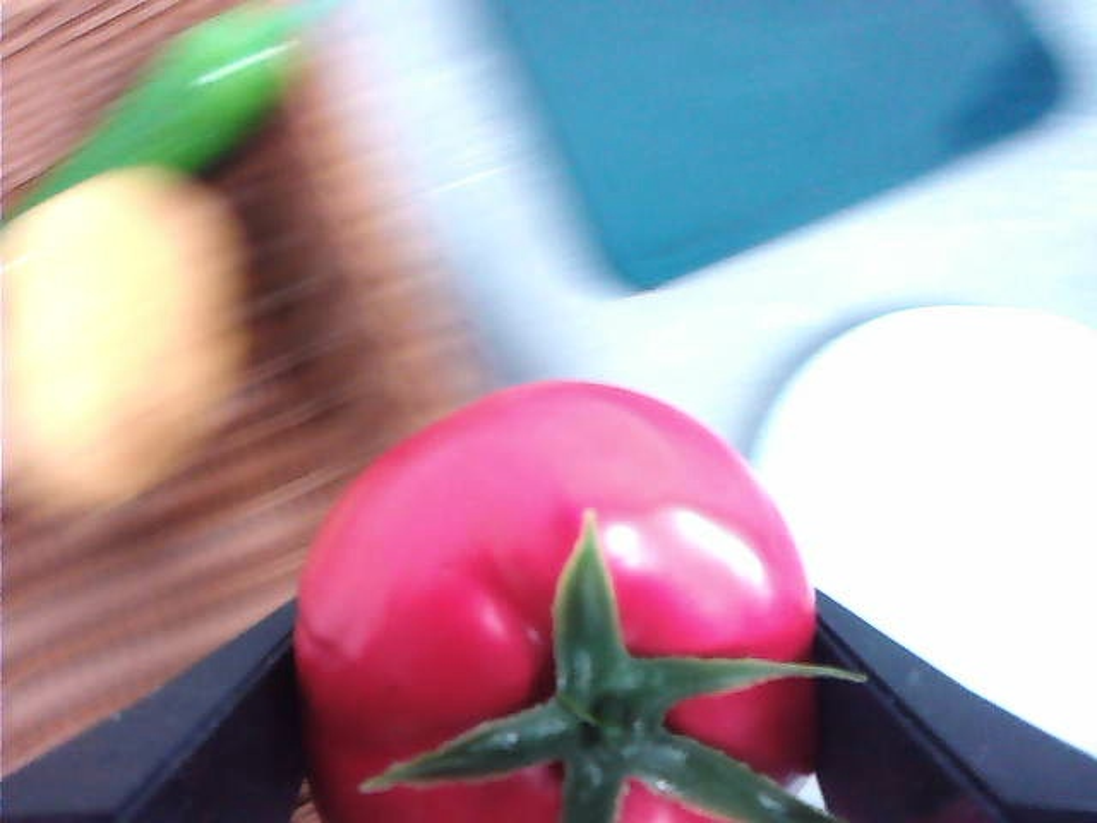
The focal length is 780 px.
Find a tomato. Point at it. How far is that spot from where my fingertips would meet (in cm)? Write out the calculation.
Where the fingertips would meet: pixel (567, 599), depth ≈ 12.3 cm
Tomato: pixel (439, 556), depth ≈ 9.4 cm
Ahead = object depth - fingertip depth = 9.4 - 12.3 = -2.9 cm
Right of the fingertips ≈ -1.6 cm
Down from the fingertips ≈ -1.2 cm
Straight-line distance = √(ahead² + right² + down²) = √((-2.9)² + (-1.6)² + (-1.2)²) = 3.5 cm
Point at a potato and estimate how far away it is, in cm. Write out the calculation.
Position in the image: (124, 270)
Edges: (120, 170), (129, 496)
Span in the image = √((129 - 120)² + (496 - 170)²) = 326 px
Actual span ≈ 9.3 cm
Distance = focal length · actual span / span in the image = 780 · 9.3 / 326 = 22.3 cm
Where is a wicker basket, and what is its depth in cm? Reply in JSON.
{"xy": [120, 595], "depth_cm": 25.0}
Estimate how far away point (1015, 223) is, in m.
0.35
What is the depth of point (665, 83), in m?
0.34
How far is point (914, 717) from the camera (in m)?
0.08
